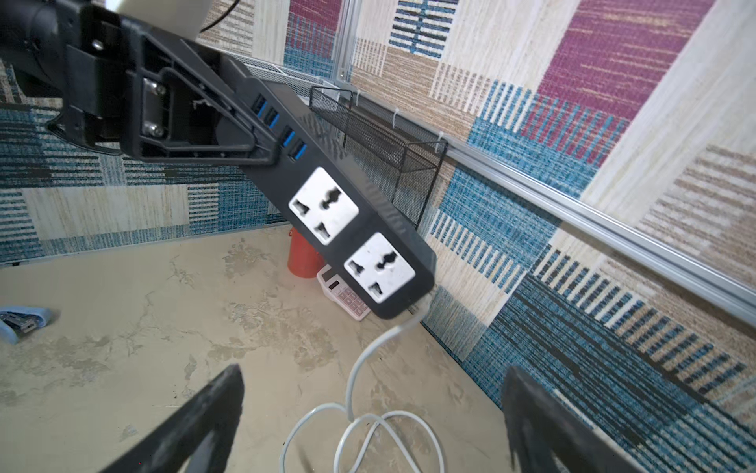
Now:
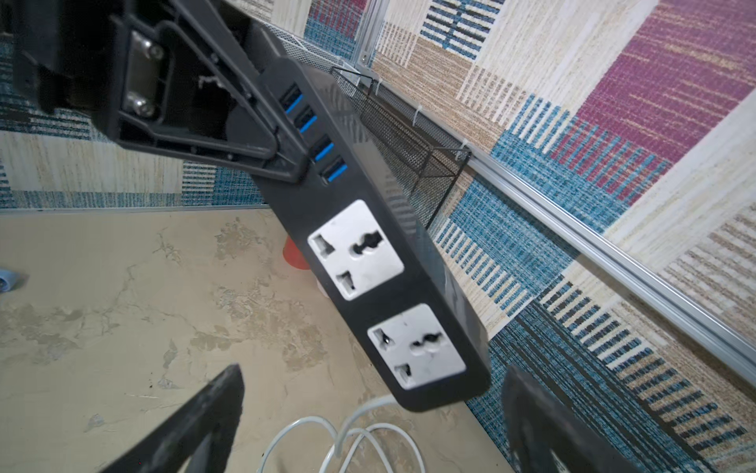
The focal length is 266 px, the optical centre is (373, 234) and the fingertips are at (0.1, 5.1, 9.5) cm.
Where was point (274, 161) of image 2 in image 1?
[254, 151]
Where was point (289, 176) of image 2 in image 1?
[267, 160]
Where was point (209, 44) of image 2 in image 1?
[197, 77]
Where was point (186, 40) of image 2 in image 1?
[181, 78]
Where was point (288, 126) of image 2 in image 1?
[260, 125]
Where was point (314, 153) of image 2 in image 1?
[282, 141]
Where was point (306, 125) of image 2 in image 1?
[273, 122]
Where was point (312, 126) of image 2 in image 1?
[277, 122]
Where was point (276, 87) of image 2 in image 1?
[247, 99]
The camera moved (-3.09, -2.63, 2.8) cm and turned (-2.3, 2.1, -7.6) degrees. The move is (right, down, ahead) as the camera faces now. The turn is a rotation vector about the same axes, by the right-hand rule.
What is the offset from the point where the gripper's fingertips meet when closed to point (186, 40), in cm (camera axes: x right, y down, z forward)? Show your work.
In image 1: (181, 78)
Lens distortion: small, but non-square pixels can throw off triangulation
Depth: about 11.4 cm
Right of the camera: about -8.0 cm
Down from the camera: about -7.7 cm
From the fingertips = (right, down, depth) - fingertips = (-8.0, -7.7, 11.4) - (0.1, 5.1, 9.5) = (-8.1, -12.8, 1.9) cm
Between the fingers? no
